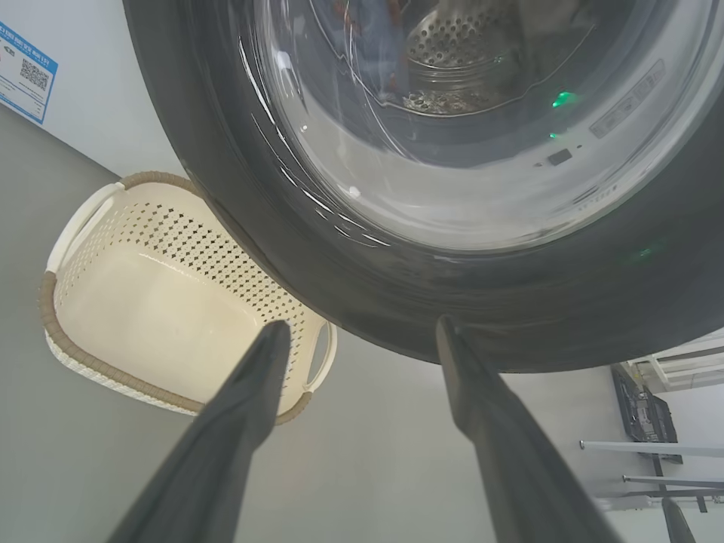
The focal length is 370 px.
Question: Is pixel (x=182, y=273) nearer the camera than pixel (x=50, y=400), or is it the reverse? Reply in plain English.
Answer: Pixel (x=50, y=400) is closer to the camera.

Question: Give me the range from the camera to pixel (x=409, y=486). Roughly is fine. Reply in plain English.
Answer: Maybe 65 centimetres.

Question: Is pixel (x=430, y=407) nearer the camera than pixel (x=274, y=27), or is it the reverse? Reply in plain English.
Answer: Pretty sure it's pixel (x=274, y=27).

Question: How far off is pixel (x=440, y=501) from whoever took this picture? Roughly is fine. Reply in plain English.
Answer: Roughly 69 centimetres.

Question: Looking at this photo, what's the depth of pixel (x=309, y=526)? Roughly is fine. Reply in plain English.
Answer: 50 centimetres, roughly.

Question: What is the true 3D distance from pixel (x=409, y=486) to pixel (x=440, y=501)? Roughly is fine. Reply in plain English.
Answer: 9 centimetres

